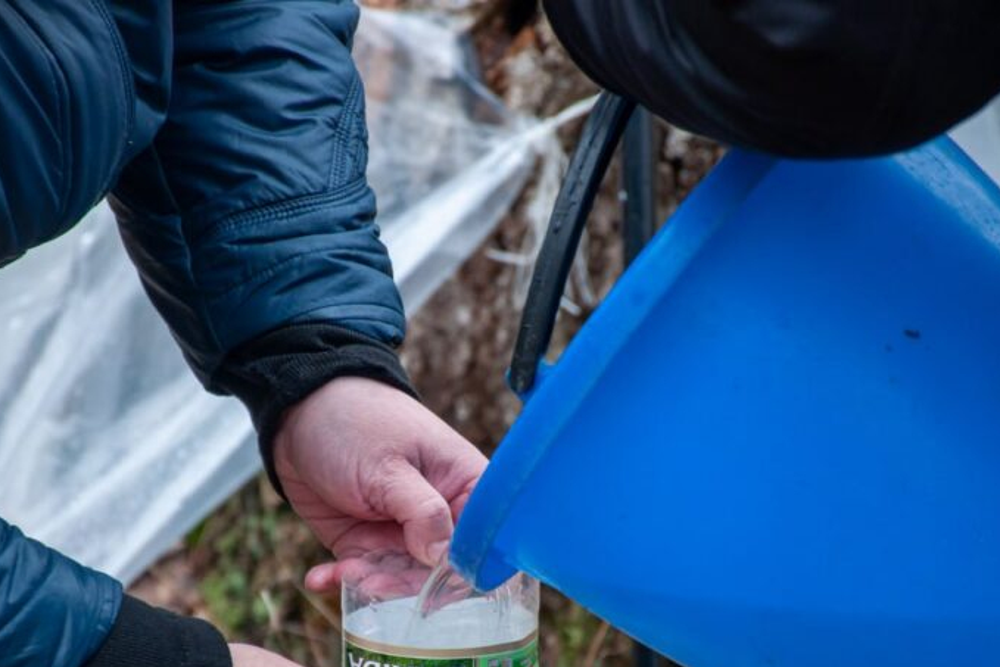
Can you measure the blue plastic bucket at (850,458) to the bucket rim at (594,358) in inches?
4.8 inches or so.
